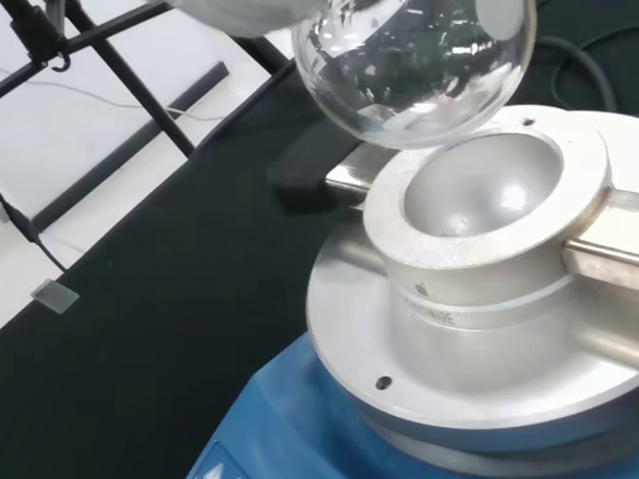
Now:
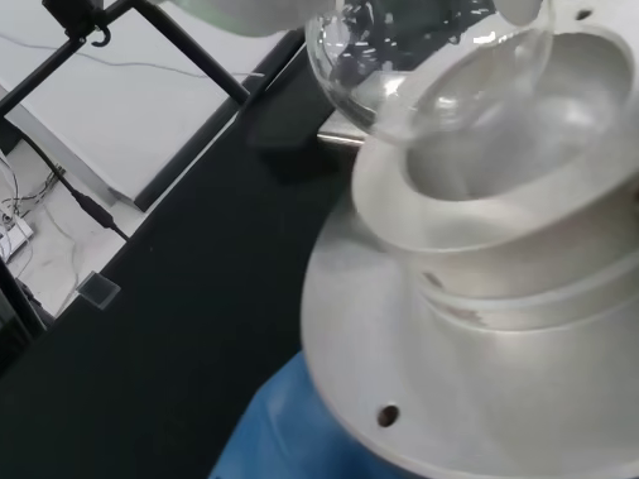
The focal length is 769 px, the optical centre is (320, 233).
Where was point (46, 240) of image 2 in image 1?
out of view
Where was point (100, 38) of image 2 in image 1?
[60, 64]
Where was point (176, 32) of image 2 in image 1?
[120, 64]
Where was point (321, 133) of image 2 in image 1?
[328, 179]
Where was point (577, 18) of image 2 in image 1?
[523, 123]
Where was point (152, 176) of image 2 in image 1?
[52, 196]
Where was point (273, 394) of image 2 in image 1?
[267, 378]
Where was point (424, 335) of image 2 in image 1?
[408, 330]
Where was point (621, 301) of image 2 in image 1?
[547, 312]
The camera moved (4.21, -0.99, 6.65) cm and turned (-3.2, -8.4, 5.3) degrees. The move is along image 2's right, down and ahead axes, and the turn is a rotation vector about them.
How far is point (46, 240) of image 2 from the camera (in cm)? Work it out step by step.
Match in image 1: out of view, so can't triangulate
Estimated depth ≈ 245.8 cm
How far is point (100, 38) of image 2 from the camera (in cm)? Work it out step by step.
Match in image 1: (60, 64)
Lens distortion: small
Without the rotation = (60, 64) rotated by (3.2, 8.4, -5.3) degrees = (162, 45)
Parallax in x = 162 - 100 = 62 px
Pixels from centre = 162 - 320 = -158 px
Depth = (focal length · move right - pixels from centre · move ahead) / parallax = (769 · 4.21 - (-158) · 6.65) / 62 = (3237.49 - (-1050.7)) / 62 = 4288.19 / 62 = 69.2 cm
